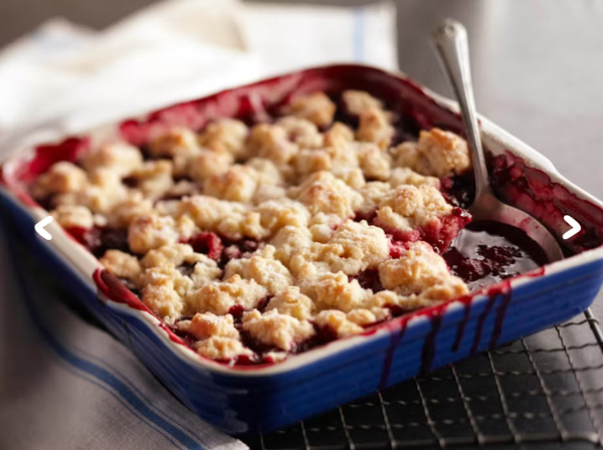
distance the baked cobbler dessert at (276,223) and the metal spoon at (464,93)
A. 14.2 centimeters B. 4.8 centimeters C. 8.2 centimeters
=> A
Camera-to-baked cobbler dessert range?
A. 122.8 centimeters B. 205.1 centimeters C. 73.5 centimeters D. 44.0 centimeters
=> C
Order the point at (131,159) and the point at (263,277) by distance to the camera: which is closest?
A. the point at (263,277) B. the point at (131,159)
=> A
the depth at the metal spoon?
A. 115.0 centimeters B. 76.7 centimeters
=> B
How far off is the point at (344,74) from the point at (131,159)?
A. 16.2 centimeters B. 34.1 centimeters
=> A
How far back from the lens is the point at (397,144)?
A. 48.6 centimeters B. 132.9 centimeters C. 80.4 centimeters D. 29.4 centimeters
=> C
